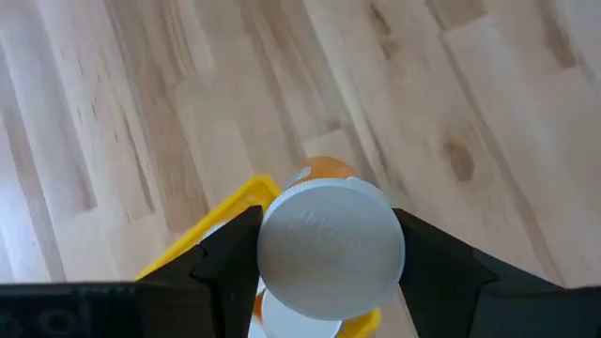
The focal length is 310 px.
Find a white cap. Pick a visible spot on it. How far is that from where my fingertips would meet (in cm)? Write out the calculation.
Where the fingertips would meet: pixel (330, 224), depth ≈ 11.0 cm
White cap: pixel (331, 250), depth ≈ 9.4 cm
Forward = object depth − fingertip depth = 9.4 − 11.0 = -1.6 cm
Right of the fingertips ≈ -0.1 cm
Down from the fingertips ≈ 0.5 cm
Distance = √(forward² + right² + down²) = √((-1.6)² + (-0.1)² + 0.5²) = 1.7 cm
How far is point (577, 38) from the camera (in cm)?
23.8
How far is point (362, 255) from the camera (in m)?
0.094
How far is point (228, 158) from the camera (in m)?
0.254
